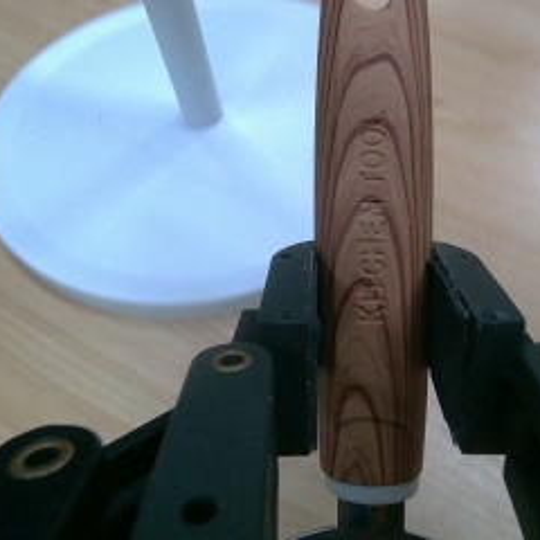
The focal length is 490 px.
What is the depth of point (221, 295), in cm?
18.8
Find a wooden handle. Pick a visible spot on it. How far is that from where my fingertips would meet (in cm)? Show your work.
Where the fingertips would meet: pixel (381, 298), depth ≈ 11.2 cm
Wooden handle: pixel (374, 160), depth ≈ 9.3 cm
Ahead = object depth − fingertip depth = 9.3 − 11.2 = -1.9 cm
Right of the fingertips ≈ -0.3 cm
Down from the fingertips ≈ -2.7 cm
Total distance = √(ahead² + right² + down²) = √((-1.9)² + (-0.3)² + (-2.7)²) = 3.3 cm
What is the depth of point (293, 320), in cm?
7.5
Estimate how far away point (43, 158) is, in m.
0.226
